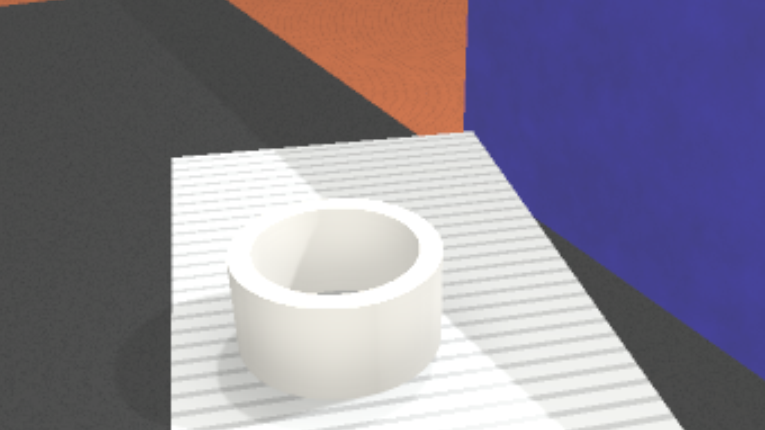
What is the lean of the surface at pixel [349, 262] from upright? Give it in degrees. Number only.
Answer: 0
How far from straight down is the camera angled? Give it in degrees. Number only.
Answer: 61
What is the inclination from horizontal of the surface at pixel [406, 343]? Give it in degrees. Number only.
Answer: 90
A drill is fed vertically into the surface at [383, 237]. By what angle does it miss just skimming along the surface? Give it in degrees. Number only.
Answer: 0
